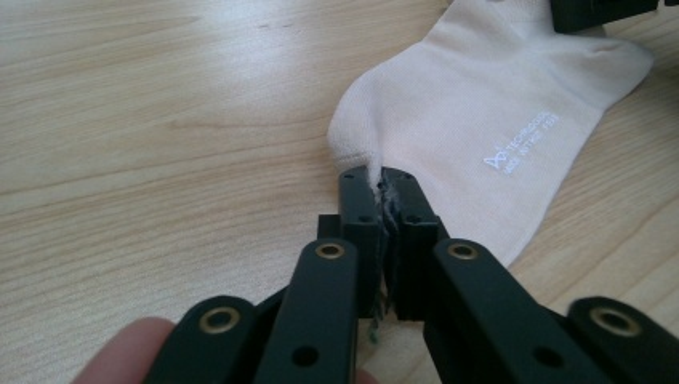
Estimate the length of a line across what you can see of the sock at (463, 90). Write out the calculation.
Real size ≈ 8.3 cm
Opposite edges: (405, 49), (570, 165)
Size in the image = sqrt((570 - 405)^2 + (165 - 49)^2) = 202 px
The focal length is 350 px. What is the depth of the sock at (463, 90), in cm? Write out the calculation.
Distance = focal length * real size / size in the image = 350 * 8.3 / 202 = 14.4 cm
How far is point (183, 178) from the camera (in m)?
0.11
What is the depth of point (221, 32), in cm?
15.1
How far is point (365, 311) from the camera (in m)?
0.08
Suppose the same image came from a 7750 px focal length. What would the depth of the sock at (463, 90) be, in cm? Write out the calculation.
Distance = focal length * real size / size in the image = 7750 * 8.3 / 202 = 318.4 cm
